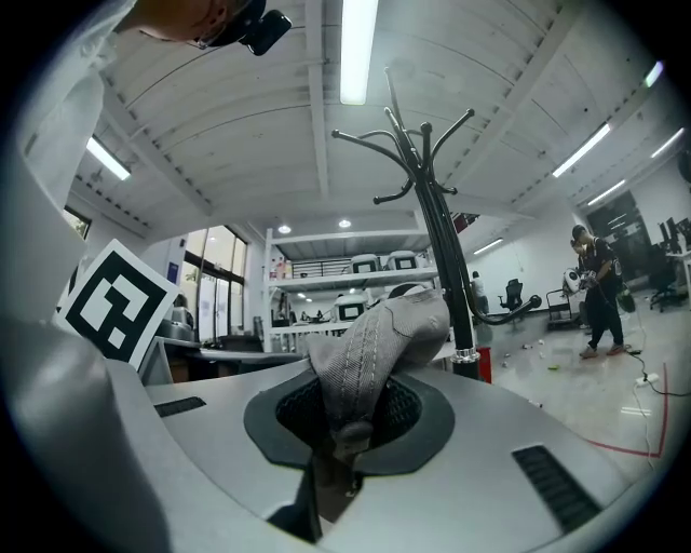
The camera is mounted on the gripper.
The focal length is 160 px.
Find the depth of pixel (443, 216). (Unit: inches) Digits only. 11.3
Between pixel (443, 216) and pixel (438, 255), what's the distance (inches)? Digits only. 3.2
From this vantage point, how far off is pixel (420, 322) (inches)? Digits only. 3.6
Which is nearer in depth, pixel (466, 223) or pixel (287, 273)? pixel (287, 273)
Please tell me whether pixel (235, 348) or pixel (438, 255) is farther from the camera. pixel (235, 348)
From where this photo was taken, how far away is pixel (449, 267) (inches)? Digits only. 10.6
